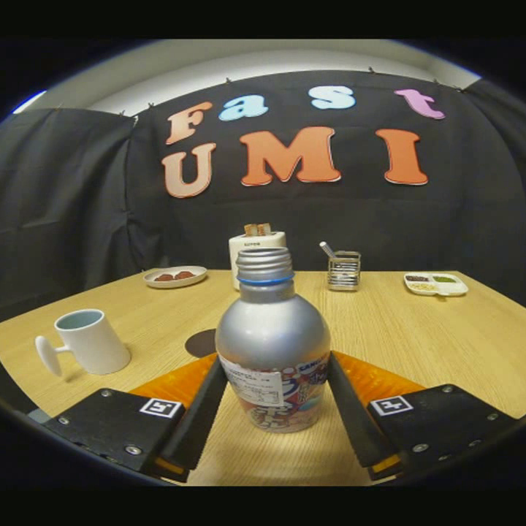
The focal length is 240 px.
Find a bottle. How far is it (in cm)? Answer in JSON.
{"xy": [271, 337], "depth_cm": 10.9}
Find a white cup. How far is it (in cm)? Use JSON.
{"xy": [85, 331], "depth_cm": 19.9}
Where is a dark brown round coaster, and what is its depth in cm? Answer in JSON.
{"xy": [199, 344], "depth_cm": 32.5}
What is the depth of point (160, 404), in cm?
7.4
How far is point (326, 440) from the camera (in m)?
0.140
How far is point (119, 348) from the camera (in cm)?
24.6
